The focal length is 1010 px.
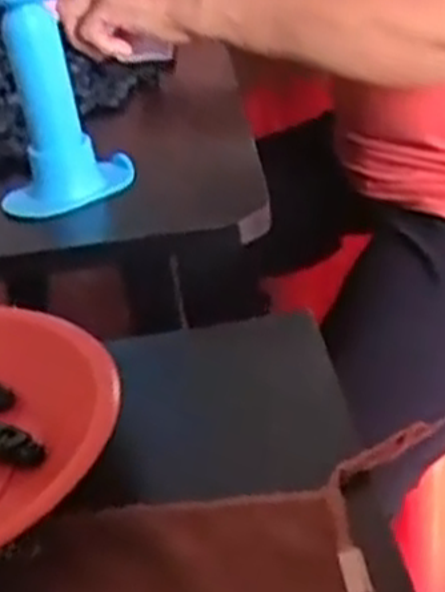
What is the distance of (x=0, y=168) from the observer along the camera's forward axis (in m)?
0.706

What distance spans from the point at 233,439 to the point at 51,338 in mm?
96

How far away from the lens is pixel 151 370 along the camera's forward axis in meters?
0.470

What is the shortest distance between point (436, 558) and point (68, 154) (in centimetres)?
59.0

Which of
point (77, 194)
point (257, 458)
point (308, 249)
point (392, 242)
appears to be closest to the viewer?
point (257, 458)

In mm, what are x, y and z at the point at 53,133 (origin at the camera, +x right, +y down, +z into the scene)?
(-102, -99, 636)

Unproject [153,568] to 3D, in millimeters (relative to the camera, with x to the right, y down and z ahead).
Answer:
(-22, 90, 331)

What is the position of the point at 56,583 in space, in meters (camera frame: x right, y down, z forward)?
(-0.053, 0.093, 0.329)

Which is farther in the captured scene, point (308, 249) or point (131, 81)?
point (308, 249)

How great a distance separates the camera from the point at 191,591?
32.1 cm

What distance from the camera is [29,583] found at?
32.9cm

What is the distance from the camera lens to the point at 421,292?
955 millimetres

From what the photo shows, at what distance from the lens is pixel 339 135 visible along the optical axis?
1.082 m

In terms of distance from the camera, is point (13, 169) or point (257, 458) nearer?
point (257, 458)

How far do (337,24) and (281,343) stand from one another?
37.0cm

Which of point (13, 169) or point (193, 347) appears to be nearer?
point (193, 347)

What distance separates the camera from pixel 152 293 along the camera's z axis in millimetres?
608

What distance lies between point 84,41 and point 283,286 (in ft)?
1.611

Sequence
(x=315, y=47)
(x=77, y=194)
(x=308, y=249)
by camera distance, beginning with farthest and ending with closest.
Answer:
(x=308, y=249)
(x=315, y=47)
(x=77, y=194)

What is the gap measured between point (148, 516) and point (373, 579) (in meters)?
0.083

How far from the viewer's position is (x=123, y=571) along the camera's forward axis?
1.087 ft

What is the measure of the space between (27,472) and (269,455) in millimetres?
121

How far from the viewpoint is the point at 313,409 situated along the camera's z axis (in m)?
0.469
